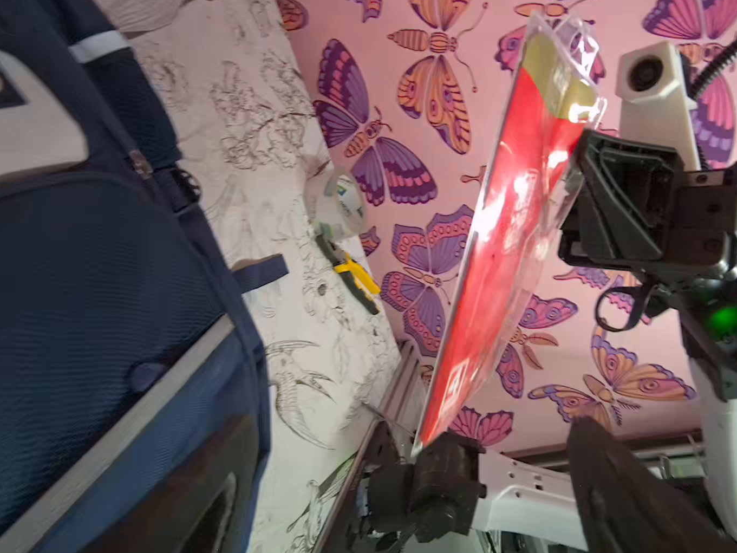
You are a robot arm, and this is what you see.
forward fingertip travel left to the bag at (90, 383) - 1.9 inches
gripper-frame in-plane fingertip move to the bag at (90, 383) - left by 5.2 inches / down by 1.4 inches
